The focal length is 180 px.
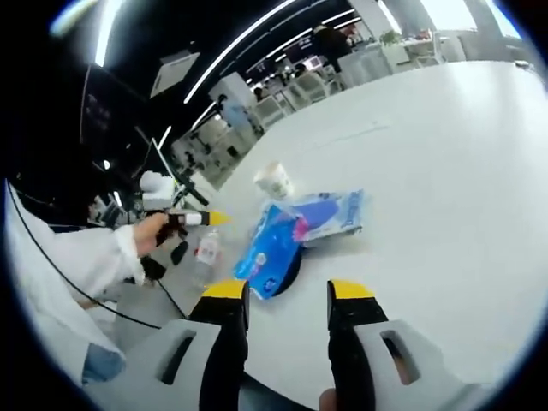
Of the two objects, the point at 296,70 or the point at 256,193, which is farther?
the point at 296,70

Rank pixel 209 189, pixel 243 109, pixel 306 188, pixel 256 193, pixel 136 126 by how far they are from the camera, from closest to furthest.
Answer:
pixel 306 188, pixel 256 193, pixel 136 126, pixel 209 189, pixel 243 109

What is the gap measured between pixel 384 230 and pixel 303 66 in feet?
9.634

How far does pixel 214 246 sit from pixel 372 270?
0.322m

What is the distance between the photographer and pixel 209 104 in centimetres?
436.7

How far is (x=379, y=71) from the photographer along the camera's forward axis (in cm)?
107.2

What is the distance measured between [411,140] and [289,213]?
299 millimetres

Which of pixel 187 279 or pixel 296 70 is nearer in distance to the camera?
pixel 187 279

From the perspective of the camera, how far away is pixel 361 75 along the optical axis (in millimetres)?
1204

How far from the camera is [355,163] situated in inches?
14.41

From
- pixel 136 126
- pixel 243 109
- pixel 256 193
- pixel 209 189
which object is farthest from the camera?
pixel 243 109

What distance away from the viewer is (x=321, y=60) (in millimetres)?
2607

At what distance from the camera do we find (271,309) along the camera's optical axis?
237 mm

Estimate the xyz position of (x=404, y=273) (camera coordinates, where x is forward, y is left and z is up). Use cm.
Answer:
(16.5, -14.0, -8.5)

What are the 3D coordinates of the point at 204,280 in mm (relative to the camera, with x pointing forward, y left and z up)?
(387, 199, -199)

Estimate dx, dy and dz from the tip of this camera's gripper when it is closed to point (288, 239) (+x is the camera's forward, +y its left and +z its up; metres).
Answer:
(0.134, 0.006, -0.002)

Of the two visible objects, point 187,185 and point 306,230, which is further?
point 187,185

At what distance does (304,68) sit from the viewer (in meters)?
2.251

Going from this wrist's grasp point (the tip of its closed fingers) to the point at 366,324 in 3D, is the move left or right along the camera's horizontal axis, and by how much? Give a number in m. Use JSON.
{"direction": "right", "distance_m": 0.023}

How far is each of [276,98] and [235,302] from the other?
345.4 centimetres

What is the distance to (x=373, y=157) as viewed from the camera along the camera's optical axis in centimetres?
34.3

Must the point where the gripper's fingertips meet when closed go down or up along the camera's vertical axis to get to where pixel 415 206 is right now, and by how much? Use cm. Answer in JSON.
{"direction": "up", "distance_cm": 4.6}

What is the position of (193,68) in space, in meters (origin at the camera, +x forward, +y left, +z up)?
(3.014, 2.118, 3.072)

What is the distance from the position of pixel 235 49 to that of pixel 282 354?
5.717m

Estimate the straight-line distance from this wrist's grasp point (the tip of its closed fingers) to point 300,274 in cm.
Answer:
14.2

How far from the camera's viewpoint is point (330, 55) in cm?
189.7

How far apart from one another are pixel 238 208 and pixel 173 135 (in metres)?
5.276
